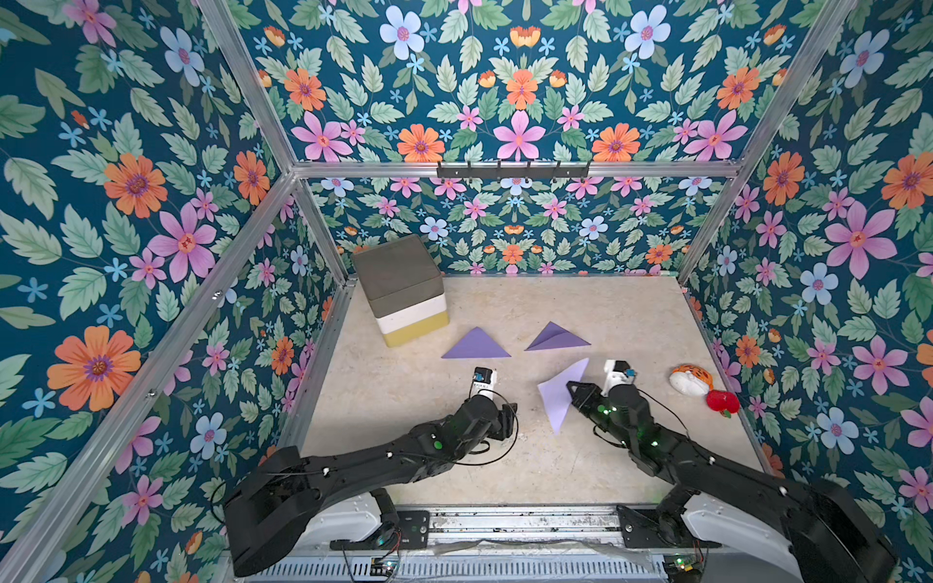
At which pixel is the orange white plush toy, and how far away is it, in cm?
(689, 379), 90.7 cm
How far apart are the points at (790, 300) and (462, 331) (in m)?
0.828
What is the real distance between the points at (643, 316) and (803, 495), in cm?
70.9
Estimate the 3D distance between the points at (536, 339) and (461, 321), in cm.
23.8
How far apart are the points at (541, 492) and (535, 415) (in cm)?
18.0
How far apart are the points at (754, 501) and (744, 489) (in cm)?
1.7
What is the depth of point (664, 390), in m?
0.958
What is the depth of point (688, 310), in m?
1.141
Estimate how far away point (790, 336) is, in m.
0.822
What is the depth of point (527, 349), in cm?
104.3
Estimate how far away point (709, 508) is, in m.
0.607
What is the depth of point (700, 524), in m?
0.605
